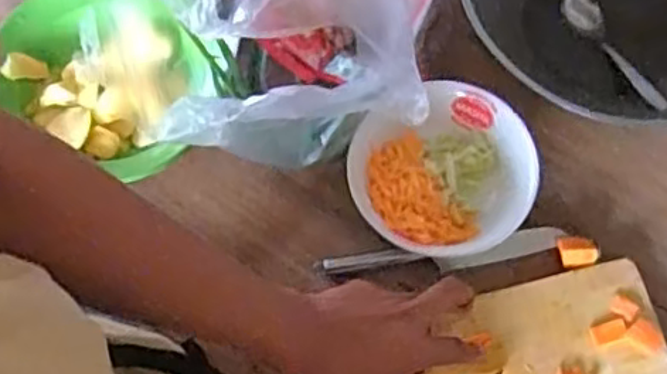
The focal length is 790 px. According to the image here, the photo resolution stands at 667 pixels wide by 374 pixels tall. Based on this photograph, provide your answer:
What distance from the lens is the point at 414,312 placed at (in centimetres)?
58.4

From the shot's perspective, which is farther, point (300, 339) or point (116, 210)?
point (300, 339)

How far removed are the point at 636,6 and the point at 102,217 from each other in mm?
537

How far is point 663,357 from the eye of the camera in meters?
0.632

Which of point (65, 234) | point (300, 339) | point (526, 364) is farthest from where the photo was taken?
point (526, 364)

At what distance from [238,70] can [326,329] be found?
11.03 inches

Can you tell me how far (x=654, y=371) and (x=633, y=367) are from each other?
18 millimetres

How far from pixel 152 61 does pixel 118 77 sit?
0.038 meters

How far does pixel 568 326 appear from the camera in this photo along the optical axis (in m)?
0.648

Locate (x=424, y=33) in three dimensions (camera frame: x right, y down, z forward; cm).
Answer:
(8.4, -14.2, 73.4)

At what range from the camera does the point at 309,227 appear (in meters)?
0.731

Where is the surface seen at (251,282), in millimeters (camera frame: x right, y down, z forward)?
(-54, 64, 536)

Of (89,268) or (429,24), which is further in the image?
(429,24)

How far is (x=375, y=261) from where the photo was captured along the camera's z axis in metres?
0.686

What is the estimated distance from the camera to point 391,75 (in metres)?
0.627

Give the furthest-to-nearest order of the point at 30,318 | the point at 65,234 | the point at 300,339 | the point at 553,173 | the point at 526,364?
the point at 553,173 > the point at 526,364 > the point at 300,339 > the point at 65,234 > the point at 30,318

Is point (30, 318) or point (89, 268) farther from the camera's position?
point (89, 268)

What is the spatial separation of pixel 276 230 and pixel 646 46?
391mm

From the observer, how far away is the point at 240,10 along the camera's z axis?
0.591m

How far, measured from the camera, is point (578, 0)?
76.4cm

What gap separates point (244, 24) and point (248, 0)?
18 millimetres

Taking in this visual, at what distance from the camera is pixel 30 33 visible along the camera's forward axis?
2.549 feet

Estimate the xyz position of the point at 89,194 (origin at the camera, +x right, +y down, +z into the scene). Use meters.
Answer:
(-0.135, 0.005, 0.459)
